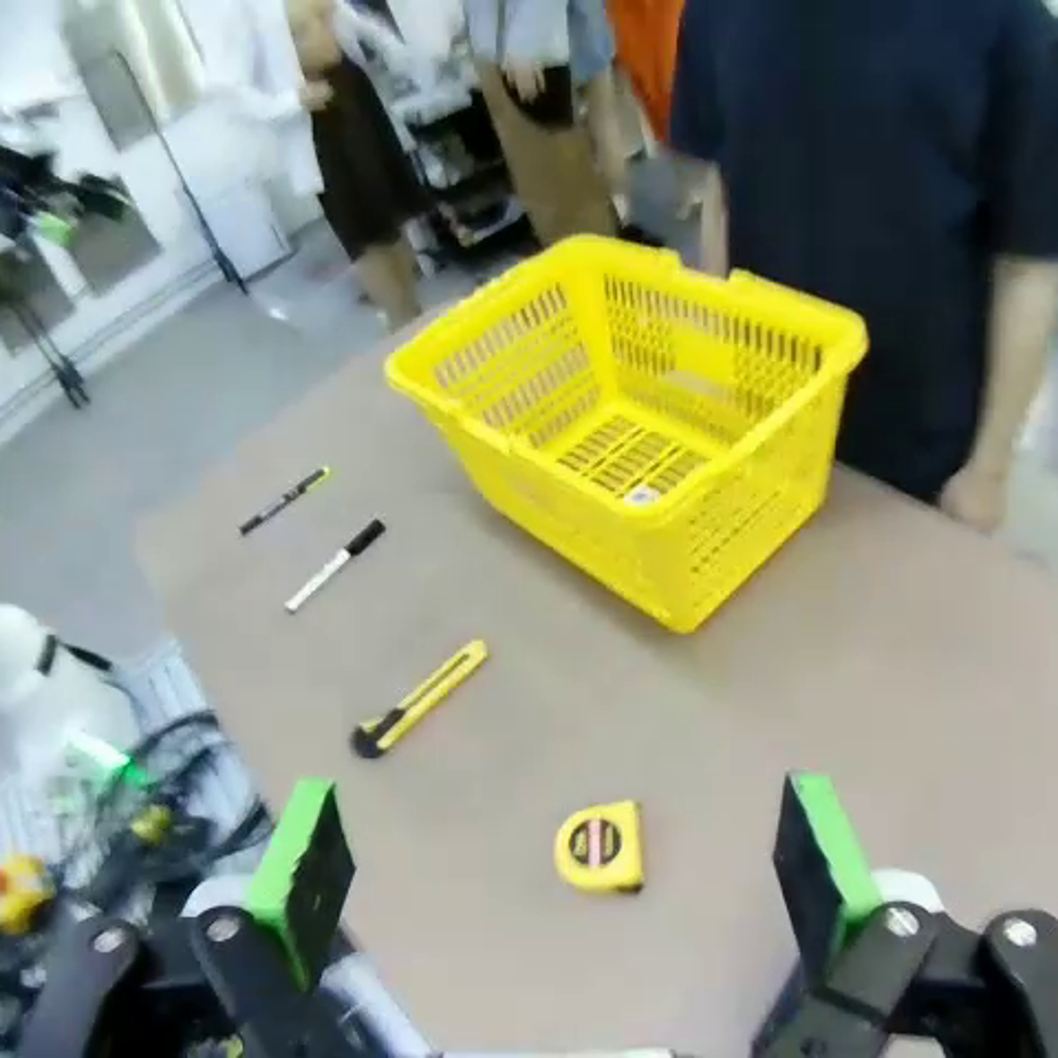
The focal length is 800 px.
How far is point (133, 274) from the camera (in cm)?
352.7
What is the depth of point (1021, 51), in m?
0.47
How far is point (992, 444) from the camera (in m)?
0.76
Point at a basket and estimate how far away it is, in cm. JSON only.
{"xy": [631, 422], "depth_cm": 83.7}
